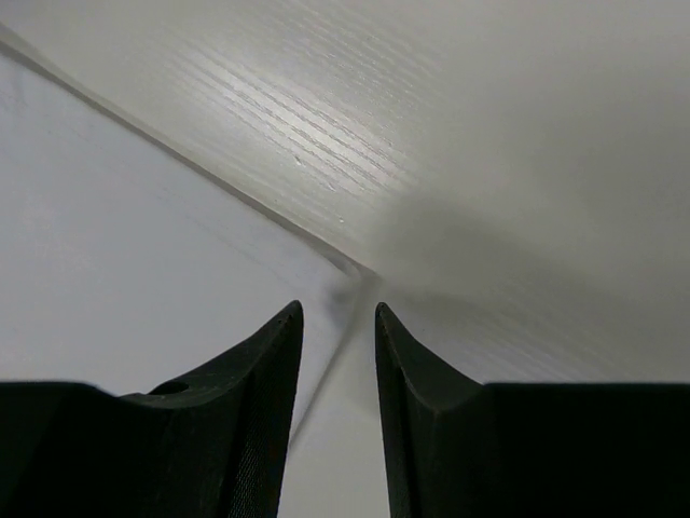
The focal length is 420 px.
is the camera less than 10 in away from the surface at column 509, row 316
yes

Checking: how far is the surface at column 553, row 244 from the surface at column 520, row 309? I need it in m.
approx. 0.027 m

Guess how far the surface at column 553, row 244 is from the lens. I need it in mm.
approx. 154 mm

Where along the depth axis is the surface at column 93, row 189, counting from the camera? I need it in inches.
approx. 7.6 in

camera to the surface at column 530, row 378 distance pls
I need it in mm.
approx. 167 mm

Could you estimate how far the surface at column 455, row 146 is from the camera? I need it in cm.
approx. 15.4 cm

